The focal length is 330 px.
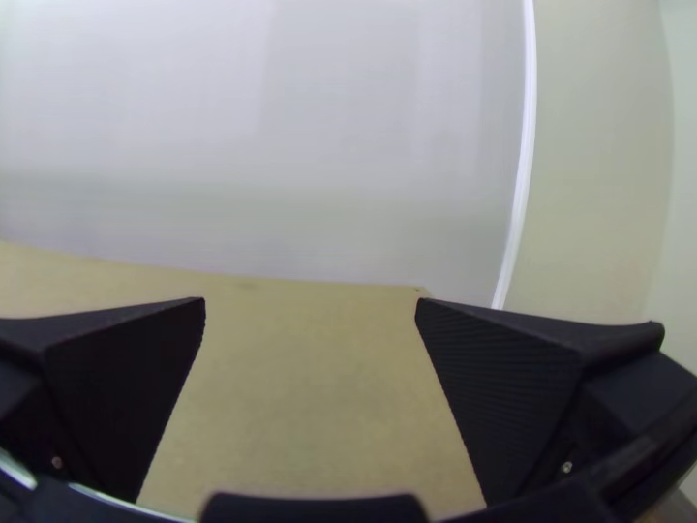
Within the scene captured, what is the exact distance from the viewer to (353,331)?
1.381ft

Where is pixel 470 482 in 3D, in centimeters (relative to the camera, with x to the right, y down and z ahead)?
(9.7, 17.1, 20.1)

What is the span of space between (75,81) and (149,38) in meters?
0.20

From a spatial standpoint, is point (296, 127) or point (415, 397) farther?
point (296, 127)

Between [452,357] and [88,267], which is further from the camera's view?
[88,267]

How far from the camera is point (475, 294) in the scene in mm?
756

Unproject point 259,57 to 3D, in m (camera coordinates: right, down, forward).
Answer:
(-0.157, -0.370, 0.508)

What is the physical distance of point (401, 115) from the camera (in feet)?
1.94

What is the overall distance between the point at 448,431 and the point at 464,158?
54.8 cm

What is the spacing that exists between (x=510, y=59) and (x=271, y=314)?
71.9 centimetres

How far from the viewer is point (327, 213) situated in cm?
62.7

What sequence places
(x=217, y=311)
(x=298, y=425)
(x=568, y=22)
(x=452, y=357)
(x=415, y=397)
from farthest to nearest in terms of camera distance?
(x=568, y=22) > (x=217, y=311) > (x=415, y=397) > (x=298, y=425) > (x=452, y=357)

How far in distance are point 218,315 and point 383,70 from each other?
516 mm

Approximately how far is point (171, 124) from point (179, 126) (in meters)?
0.02

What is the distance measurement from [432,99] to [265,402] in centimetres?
59.6

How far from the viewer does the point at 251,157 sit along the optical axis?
0.57 m

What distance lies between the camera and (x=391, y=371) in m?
0.34

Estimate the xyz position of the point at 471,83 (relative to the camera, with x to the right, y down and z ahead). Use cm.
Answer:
(26.9, -36.1, 59.1)

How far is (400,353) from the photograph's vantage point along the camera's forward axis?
0.38 metres

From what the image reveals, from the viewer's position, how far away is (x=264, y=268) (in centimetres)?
63.8

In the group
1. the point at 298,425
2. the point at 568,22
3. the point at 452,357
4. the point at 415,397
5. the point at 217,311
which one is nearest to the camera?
the point at 452,357

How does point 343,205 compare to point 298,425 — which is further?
point 343,205

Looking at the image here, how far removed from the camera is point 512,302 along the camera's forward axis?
2.508 feet
